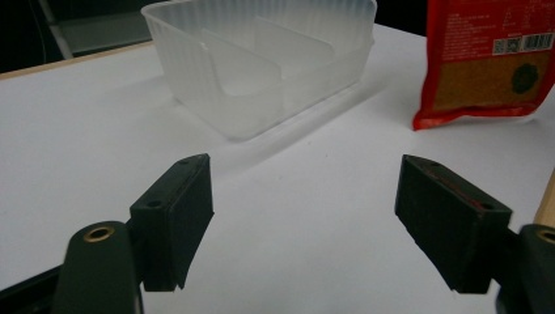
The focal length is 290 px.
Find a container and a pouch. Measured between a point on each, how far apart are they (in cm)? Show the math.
Container: at (262, 72), depth ≈ 27.3 cm
Pouch: at (487, 64), depth ≈ 27.6 cm
Gap in the image plane ≈ 22.0 cm
Depth gap = 27.6 - 27.3 = 0.3 cm
Straight-line distance = √(gap in the image plane² + depth gap²) = √(22.0² + 0.3²) = 22.0 cm
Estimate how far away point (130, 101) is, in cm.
31.5
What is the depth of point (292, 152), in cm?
26.2
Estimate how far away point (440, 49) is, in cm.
26.7
